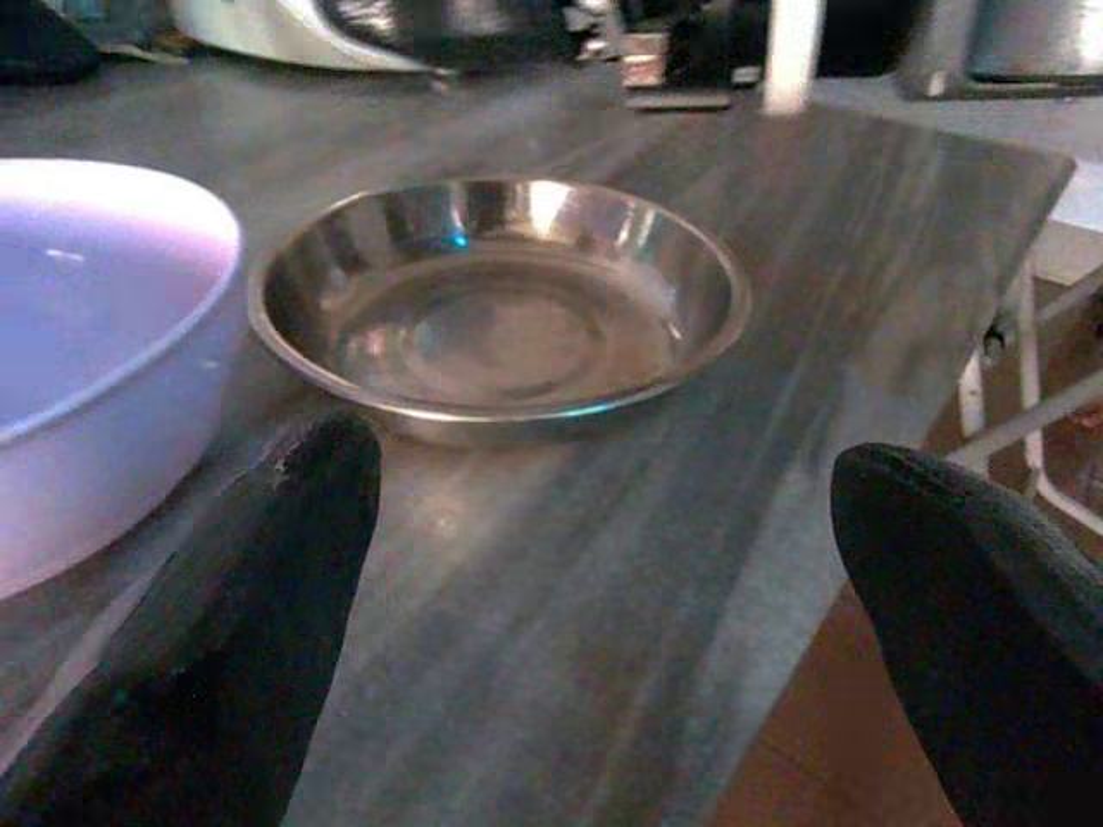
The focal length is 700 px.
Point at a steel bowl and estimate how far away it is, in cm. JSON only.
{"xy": [507, 309], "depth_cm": 25.9}
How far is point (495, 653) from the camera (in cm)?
15.8
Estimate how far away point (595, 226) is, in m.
0.276
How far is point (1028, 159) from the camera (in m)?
0.422
